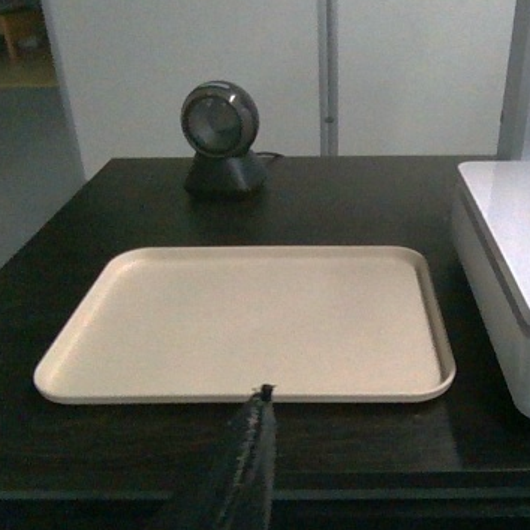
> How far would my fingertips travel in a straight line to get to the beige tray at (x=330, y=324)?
roughly 39.6 cm
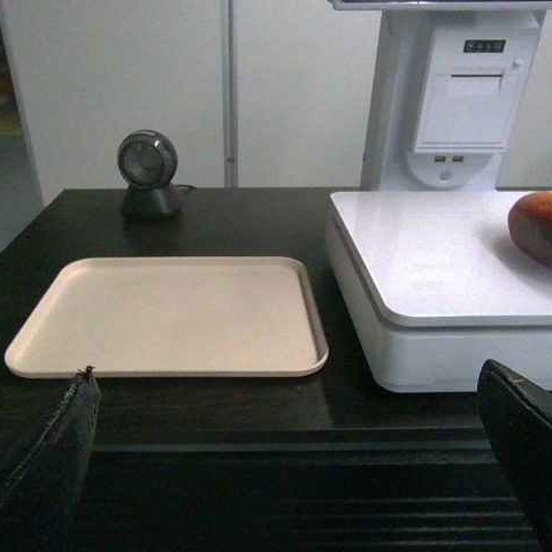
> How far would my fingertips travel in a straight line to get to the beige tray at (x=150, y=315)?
roughly 41.5 cm
